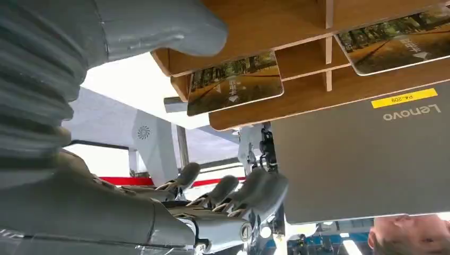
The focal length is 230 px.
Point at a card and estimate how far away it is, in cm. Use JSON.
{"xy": [239, 82], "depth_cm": 13.3}
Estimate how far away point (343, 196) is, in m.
0.278
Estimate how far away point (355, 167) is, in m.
0.289
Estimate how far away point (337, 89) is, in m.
0.171
